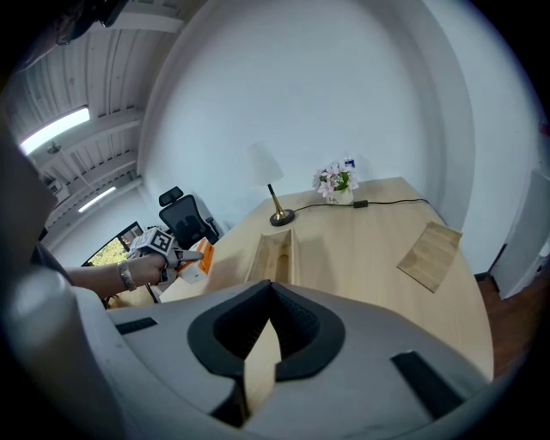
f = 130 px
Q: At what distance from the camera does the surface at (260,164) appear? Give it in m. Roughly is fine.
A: 0.50 metres, roughly.
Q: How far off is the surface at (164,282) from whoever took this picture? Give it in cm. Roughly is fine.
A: The camera is 27 centimetres from the surface at (164,282).
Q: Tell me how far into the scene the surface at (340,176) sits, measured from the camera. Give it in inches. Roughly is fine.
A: It's about 19 inches away.
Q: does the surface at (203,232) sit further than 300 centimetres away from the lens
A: No
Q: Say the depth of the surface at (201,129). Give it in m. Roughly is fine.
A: Roughly 1.02 metres.
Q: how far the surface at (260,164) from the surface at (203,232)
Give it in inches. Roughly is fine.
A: Somewhere around 67 inches.
